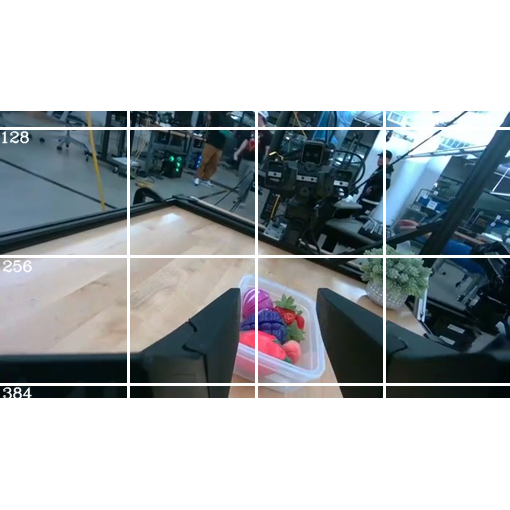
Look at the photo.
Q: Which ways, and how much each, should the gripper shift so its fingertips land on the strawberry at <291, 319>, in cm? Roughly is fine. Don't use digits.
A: right four centimetres / down fifteen centimetres / forward twenty-one centimetres
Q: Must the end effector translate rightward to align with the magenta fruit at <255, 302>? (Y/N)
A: N
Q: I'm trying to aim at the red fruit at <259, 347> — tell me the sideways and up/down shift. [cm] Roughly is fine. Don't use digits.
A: left one centimetre / down thirteen centimetres
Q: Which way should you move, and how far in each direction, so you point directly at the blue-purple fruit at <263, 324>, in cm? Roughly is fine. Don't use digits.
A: left zero centimetres / down thirteen centimetres
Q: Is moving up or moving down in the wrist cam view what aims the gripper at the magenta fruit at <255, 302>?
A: down
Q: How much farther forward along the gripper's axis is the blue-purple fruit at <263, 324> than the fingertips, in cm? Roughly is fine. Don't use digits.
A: eighteen centimetres
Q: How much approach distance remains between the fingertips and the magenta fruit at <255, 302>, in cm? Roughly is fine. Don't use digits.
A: twenty-two centimetres
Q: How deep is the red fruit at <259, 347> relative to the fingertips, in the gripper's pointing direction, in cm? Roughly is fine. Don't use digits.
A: thirteen centimetres
